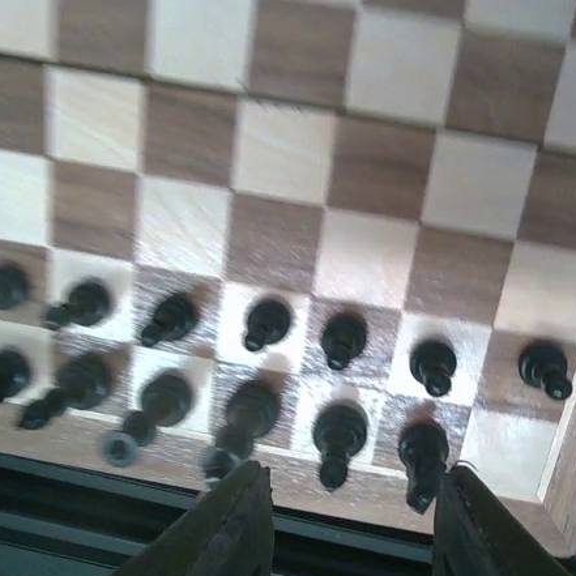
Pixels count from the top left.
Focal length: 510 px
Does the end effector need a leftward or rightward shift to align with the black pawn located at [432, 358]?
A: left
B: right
B: right
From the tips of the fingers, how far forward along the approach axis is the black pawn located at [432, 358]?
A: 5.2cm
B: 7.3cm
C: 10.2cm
B: 7.3cm
